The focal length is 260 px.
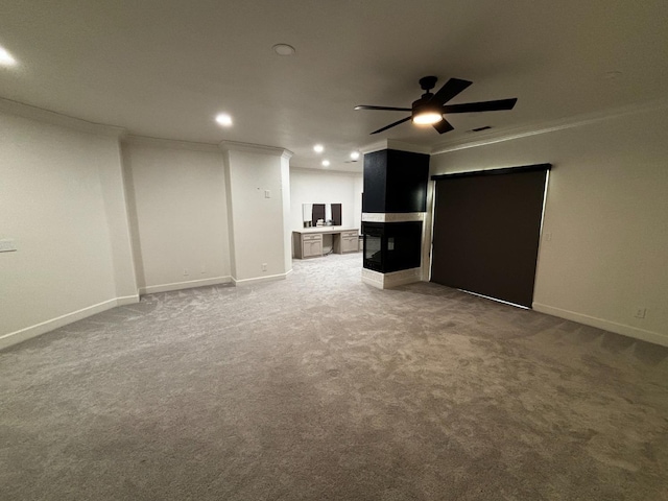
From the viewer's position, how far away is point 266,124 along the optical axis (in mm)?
3738

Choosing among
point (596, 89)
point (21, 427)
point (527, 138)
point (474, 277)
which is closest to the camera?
point (21, 427)

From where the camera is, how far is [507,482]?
1.49 metres

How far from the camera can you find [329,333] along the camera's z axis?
10.6ft

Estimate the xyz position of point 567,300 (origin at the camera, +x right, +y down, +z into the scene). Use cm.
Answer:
(330, 70, 369)

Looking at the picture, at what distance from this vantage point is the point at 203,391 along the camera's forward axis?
7.30ft

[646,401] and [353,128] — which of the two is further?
[353,128]

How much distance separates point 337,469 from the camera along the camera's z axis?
156cm

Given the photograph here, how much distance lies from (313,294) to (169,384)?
2.61 m

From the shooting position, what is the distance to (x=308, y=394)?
7.19ft

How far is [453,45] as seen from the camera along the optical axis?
1925 mm

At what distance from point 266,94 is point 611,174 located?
4.26 meters

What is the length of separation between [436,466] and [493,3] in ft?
9.09

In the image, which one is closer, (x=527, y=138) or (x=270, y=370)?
(x=270, y=370)

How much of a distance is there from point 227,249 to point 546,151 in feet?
18.7

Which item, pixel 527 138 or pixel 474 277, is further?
pixel 474 277

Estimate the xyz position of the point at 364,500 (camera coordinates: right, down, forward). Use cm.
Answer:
(16, 133, 139)

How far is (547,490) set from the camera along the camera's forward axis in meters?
1.45

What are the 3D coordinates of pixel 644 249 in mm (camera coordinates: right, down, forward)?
(3677, -6, 3090)

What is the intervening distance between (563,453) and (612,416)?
2.24 ft

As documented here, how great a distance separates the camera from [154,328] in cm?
338

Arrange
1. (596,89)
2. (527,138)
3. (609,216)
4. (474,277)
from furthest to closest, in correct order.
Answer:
(474,277) > (527,138) > (609,216) > (596,89)

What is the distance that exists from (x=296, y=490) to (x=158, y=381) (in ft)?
5.47
